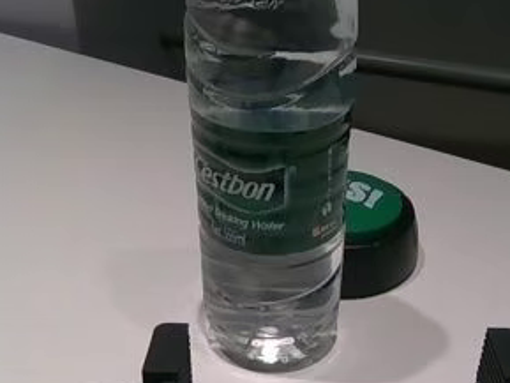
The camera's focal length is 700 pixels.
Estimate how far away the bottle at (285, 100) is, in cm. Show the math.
True size ≈ 5.8 cm
Edges: (189, 100), (352, 100)
Size in pixels = 352 - 189 = 163 px
Depth = focal length · true size / size in pixels = 700 · 5.8 / 163 = 24.9 cm
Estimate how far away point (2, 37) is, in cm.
68.7
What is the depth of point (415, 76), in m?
0.79
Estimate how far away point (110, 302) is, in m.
0.35
